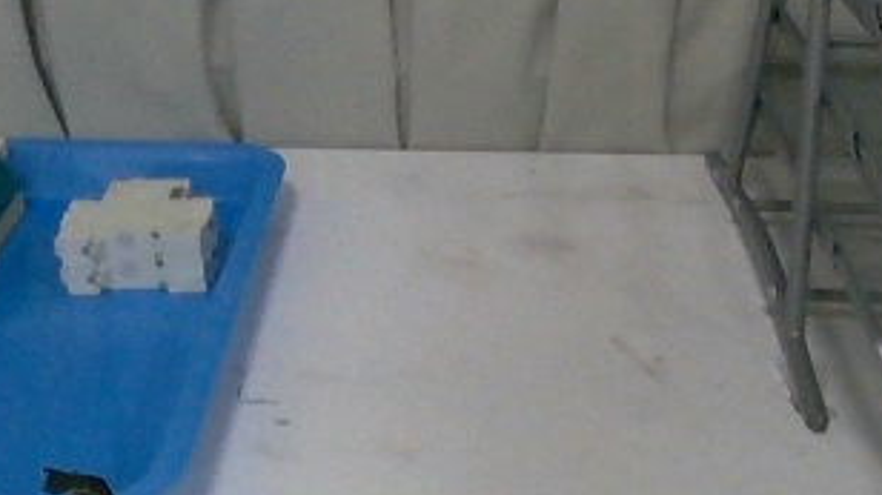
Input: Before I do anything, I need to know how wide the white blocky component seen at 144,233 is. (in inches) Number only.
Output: 3.3
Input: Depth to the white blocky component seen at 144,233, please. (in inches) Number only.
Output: 23.8
